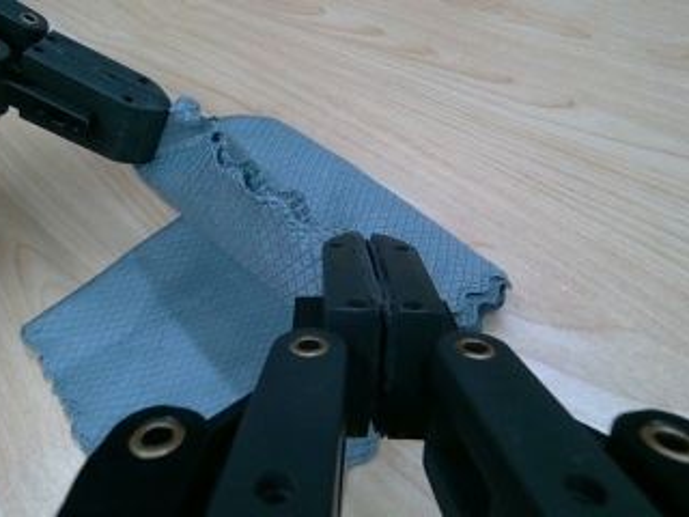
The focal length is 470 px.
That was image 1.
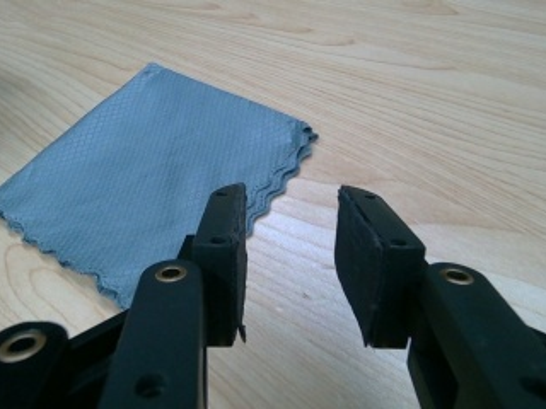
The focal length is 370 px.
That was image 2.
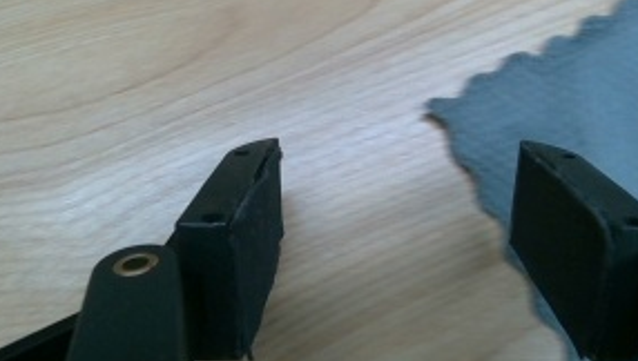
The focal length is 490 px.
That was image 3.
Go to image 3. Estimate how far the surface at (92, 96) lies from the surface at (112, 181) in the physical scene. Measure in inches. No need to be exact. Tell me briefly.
roughly 1 inch

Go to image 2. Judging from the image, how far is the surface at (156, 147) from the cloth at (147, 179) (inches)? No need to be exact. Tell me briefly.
Just about 1 inch.

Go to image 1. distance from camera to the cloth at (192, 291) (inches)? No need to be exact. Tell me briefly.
I'd say 7 inches.

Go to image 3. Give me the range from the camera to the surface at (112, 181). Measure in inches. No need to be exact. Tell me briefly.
Maybe 5 inches.

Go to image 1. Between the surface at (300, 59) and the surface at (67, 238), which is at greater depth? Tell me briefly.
It's the surface at (300, 59).

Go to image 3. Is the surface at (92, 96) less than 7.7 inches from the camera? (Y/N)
Y

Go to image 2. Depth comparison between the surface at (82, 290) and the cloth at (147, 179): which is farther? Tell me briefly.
The cloth at (147, 179) is farther.

